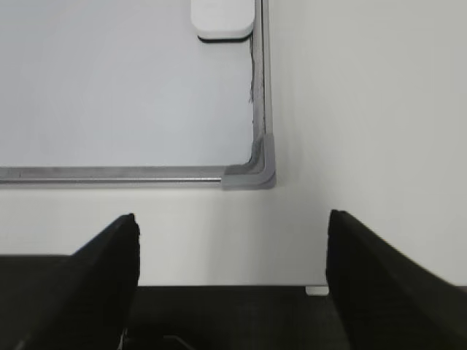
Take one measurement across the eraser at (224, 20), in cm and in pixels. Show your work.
Actual size ≈ 6.3 cm
Edge pixels: (191, 20), (253, 20)
Size in pixels = 253 - 191 = 62 px
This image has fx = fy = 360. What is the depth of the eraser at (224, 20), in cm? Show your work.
Distance = focal length · actual size / size in pixels = 360 · 6.3 / 62 = 36.6 cm
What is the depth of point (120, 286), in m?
0.101
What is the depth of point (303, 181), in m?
0.309
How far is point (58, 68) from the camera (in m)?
0.356
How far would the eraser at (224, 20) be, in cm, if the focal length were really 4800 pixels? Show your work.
Distance = focal length · actual size / size in pixels = 4800 · 6.3 / 62 = 487.7 cm
